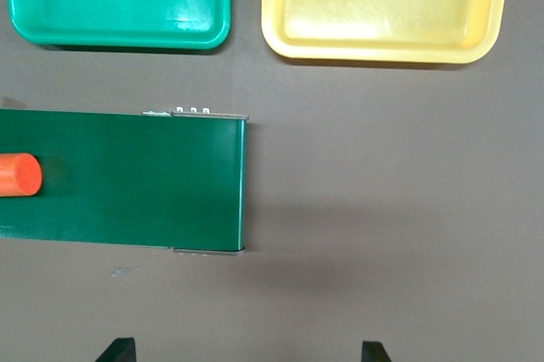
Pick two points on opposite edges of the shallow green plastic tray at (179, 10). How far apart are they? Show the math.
Actual span ≈ 25.3 cm
Edges: (9, 10), (229, 10)
Apparent span = 229 − 9 = 220 px
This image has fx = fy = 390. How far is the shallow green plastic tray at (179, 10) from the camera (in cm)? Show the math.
Depth = focal length × actual span ÷ apparent span = 390 × 25.3 ÷ 220 = 44.9 cm
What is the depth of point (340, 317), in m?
0.541
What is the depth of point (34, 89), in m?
0.479
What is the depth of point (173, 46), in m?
0.441
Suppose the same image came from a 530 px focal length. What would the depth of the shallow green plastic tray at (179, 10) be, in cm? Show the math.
Depth = focal length × actual span ÷ apparent span = 530 × 25.3 ÷ 220 = 61.0 cm
